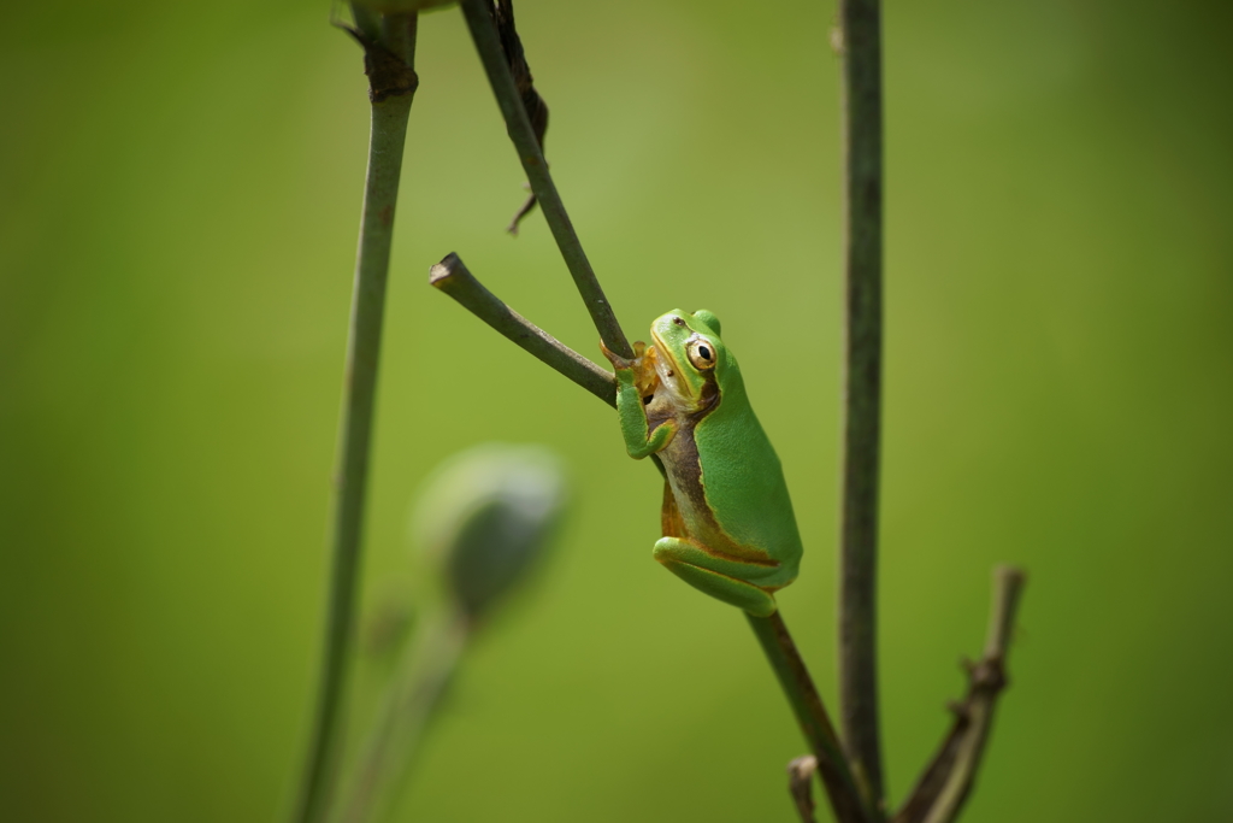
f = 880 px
The object referred to as the green tree frog near [708, 463] is roughly 1.5 inches long.
The real width of the green tree frog near [708, 463] is roughly 0.5 inches.
In this image, the depth of the green tree frog near [708, 463] is roughly 4.1 inches.
